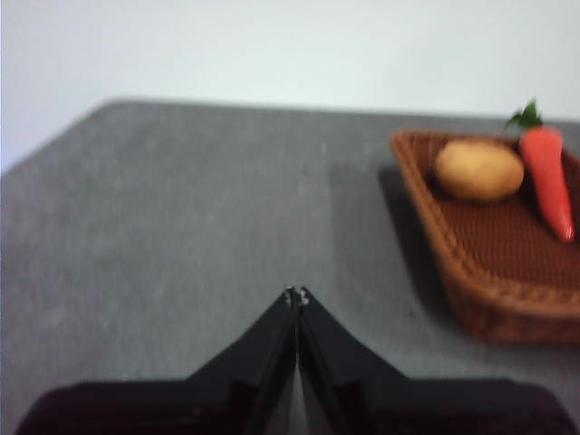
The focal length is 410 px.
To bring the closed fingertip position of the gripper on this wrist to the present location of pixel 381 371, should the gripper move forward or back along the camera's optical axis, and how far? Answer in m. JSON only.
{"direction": "back", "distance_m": 0.051}

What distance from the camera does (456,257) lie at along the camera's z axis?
0.258 meters

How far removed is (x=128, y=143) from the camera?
0.536 meters

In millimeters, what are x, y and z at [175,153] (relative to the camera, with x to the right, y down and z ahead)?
(-152, -81, 515)

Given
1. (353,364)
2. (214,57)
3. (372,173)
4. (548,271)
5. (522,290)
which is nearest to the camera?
(353,364)

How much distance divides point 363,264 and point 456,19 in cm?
50.5

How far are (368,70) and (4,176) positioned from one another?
1.751 feet

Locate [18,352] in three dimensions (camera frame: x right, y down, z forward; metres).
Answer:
(-0.168, 0.081, 0.249)

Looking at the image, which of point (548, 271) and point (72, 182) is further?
point (72, 182)

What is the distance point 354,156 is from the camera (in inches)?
21.10

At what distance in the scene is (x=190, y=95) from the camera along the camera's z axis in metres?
0.703

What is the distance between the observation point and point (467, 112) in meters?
0.723

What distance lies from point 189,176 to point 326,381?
409 millimetres

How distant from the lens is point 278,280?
0.318 metres

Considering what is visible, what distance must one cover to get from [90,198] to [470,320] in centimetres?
35.6

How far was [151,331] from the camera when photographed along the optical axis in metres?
0.269

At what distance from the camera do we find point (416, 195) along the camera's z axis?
0.335m

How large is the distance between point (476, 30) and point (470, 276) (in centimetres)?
56.2

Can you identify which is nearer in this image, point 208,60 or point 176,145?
point 176,145

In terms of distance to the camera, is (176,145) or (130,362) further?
(176,145)

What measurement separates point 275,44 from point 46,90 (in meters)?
0.400

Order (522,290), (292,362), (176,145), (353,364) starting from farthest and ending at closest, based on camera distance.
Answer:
(176,145)
(522,290)
(292,362)
(353,364)

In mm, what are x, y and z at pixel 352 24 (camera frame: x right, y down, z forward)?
(87, -305, 653)

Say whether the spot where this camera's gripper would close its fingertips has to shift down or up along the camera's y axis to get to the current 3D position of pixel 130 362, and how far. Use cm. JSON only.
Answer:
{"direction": "down", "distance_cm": 6.0}

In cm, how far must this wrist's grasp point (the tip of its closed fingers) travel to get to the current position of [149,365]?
15.7

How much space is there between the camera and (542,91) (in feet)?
2.317

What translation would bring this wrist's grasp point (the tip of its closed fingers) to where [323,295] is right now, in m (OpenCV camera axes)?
(0.020, 0.031, 0.173)
